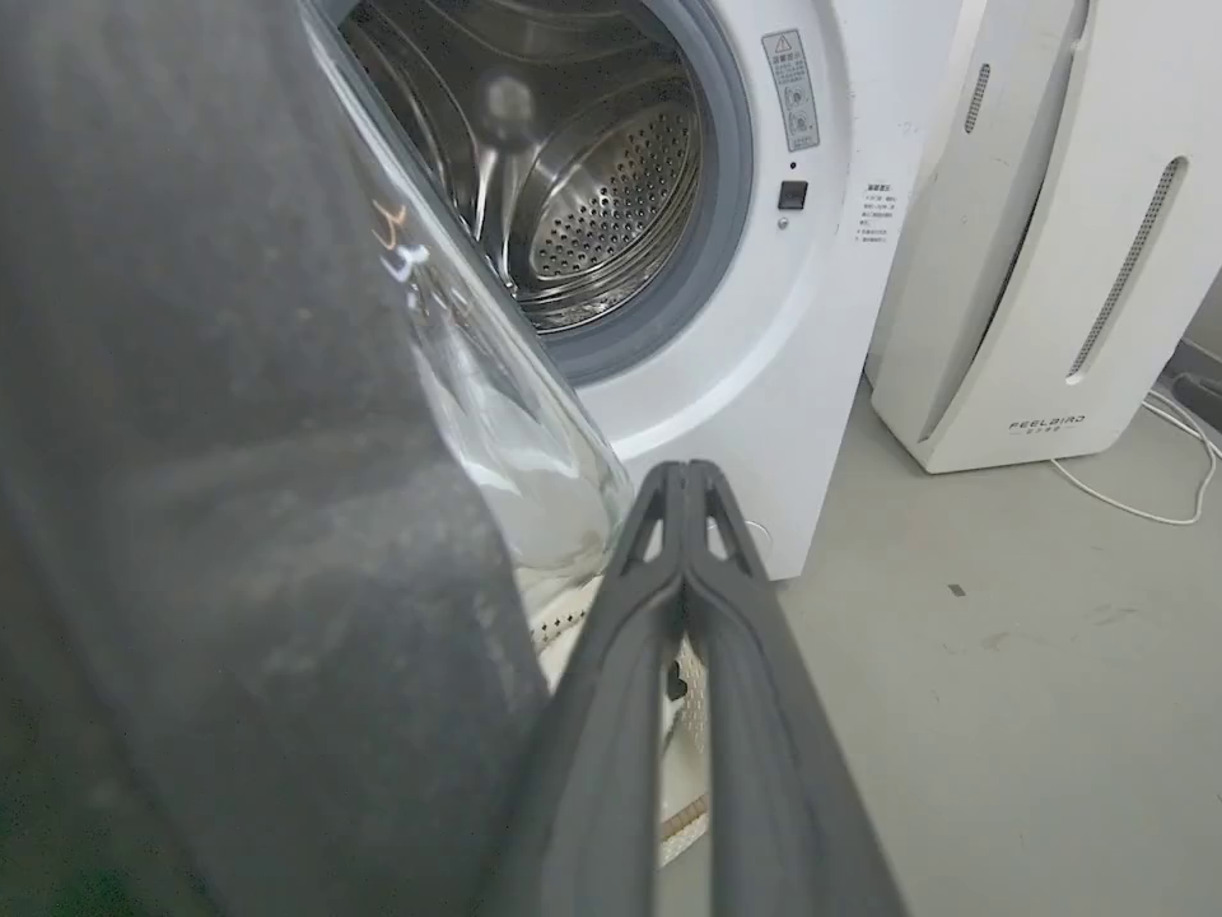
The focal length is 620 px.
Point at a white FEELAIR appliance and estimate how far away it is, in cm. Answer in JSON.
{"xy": [1035, 256], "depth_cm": 76.0}
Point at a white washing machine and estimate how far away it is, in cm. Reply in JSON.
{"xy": [768, 330], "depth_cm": 56.0}
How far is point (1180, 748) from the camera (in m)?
0.66
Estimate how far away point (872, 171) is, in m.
0.48
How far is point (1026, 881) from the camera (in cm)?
54.0
